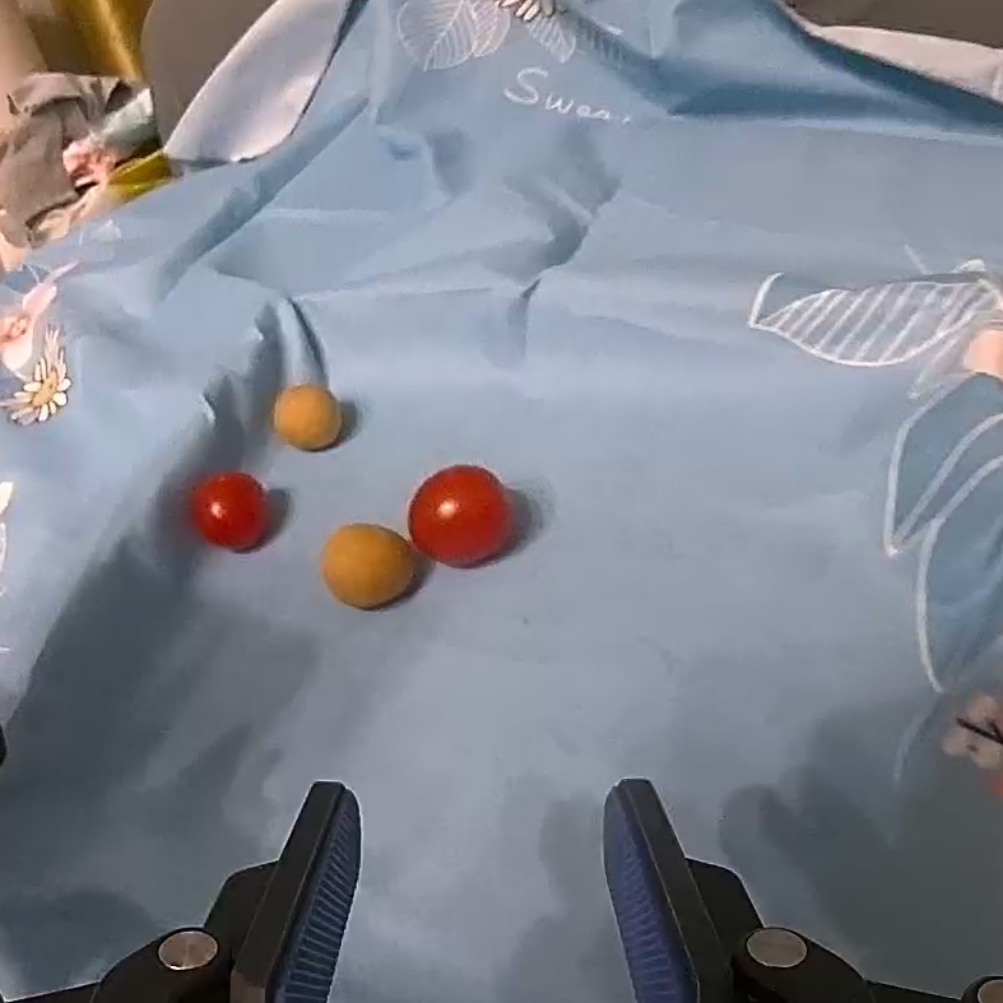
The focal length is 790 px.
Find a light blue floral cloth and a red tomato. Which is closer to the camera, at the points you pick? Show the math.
Light blue floral cloth: pixel (764, 298), depth ≈ 25.4 cm
Red tomato: pixel (460, 516), depth ≈ 23.0 cm
Compare the depths: 23.0 < 25.4
Answer: red tomato
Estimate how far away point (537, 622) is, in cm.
22.9
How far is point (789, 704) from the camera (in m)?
0.194
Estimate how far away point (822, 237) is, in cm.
31.1
